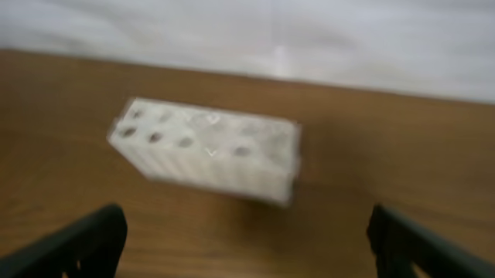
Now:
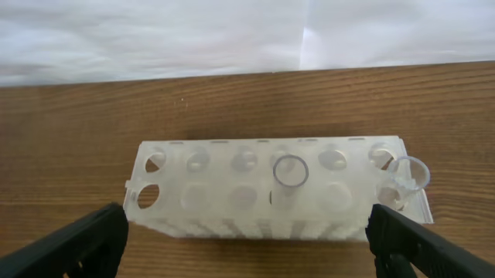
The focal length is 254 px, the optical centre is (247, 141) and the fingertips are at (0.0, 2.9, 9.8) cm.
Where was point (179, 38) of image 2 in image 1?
[184, 38]
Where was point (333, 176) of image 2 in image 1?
[244, 140]
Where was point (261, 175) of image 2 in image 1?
[199, 131]
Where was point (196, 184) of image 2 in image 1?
[159, 130]
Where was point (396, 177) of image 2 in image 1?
[282, 148]
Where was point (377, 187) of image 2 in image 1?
[270, 153]
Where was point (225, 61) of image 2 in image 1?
[217, 61]
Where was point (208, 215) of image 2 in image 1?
[161, 150]
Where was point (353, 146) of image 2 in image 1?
[263, 125]
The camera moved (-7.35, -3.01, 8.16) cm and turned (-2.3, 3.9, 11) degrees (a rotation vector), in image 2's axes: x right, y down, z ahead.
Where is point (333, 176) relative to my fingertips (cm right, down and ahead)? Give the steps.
Match in image 1: (244, 140)
Lens distortion: small
Corrected for the turn = (244, 140) rotated by (2.3, -3.9, -11) degrees = (226, 132)
Shift in x = 226 − 333 = -107 px
Pixels from centre = 226 − 247 = -21 px
Depth = (focal length × move right − pixels from centre × move ahead) / shift = (254 × (-7.35) − (-21) × 8.16) / (-107) = (-1866.9 − (-171.36)) / (-107) = -1695.54 / (-107) = 15.8 cm
Right of the camera = (x − centre x) × depth / focal length = (333 − 247) × 15.8 / 254 = 5.3 cm
Down from the camera = (y − centre y) × depth / focal length = (176 − 141) × 15.8 / 254 = 2.2 cm
Offset = (right, down, depth) − fingertips = (5.3, 2.2, 15.8) − (0.0, 2.9, 9.8) = (5.3, -0.7, 6.0) cm
Between the fingers? no
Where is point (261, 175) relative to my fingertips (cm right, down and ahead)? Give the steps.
Match in image 1: (199, 131)
Lens distortion: small
Corrected for the turn = (199, 131) rotated by (2.3, -3.9, -11) degrees = (179, 132)
Shift in x = 179 − 261 = -82 px
Pixels from centre = 179 − 247 = -68 px
Depth = (focal length × move right − pixels from centre × move ahead) / shift = (254 × (-7.35) − (-68) × 8.16) / (-82) = (-1866.9 − (-554.88)) / (-82) = -1312.02 / (-82) = 16.0 cm
Right of the camera = (x − centre x) × depth / focal length = (261 − 247) × 16.0 / 254 = 0.9 cm
Down from the camera = (y − centre y) × depth / focal length = (175 − 141) × 16.0 / 254 = 2.1 cm
Offset = (right, down, depth) − fingertips = (0.9, 2.1, 16.0) − (0.0, 2.9, 9.8) = (0.9, -0.8, 6.2) cm
Between the fingers? no
